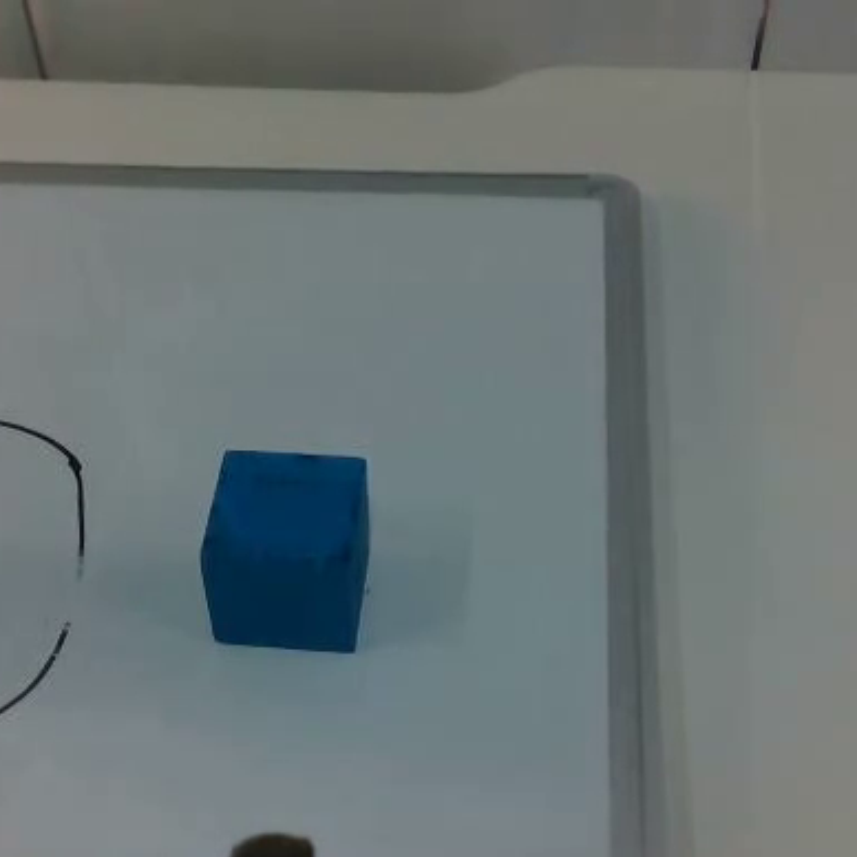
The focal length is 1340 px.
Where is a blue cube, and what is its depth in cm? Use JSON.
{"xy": [288, 524], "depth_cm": 44.3}
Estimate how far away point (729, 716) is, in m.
0.452
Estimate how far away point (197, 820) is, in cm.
43.2
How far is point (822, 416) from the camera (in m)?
0.542
